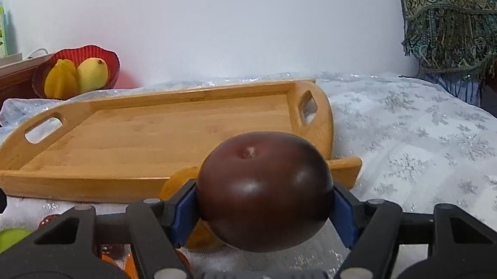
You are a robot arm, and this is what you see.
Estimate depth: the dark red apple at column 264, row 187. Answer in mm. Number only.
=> 113
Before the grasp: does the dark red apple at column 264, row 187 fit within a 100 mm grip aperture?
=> Yes.
